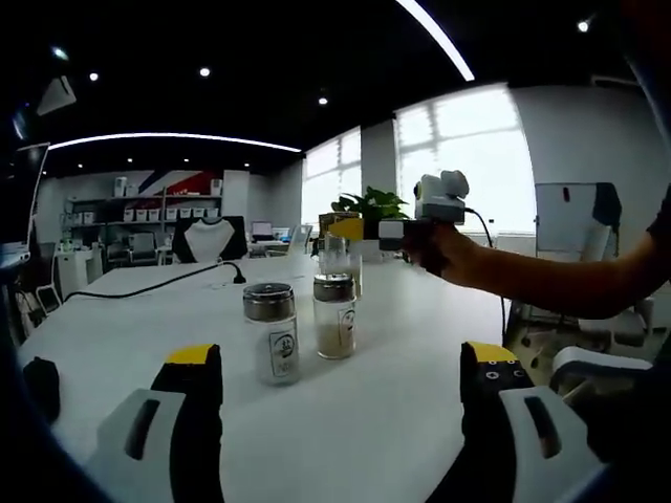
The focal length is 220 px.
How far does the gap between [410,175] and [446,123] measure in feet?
2.790

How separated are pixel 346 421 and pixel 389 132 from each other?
3223mm

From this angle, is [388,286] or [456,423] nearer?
[456,423]

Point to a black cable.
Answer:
[159,285]

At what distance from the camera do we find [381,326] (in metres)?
0.304

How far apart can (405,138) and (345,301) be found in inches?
116.81

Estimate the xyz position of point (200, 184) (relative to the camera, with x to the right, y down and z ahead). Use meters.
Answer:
(-3.285, -1.519, 4.183)

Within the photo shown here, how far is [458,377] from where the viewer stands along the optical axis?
16.2 centimetres

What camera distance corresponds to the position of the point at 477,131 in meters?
1.867

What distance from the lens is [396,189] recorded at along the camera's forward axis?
2.724m

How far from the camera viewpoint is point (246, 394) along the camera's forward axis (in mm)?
145

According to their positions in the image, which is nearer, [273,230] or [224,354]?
[224,354]

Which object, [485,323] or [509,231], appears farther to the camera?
[509,231]

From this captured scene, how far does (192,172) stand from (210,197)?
0.870 m

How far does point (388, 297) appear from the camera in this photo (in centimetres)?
46.2

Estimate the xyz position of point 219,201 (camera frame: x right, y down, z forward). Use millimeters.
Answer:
(-2828, -1123, 4426)

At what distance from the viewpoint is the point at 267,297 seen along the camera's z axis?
16.0cm

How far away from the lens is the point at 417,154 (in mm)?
2497
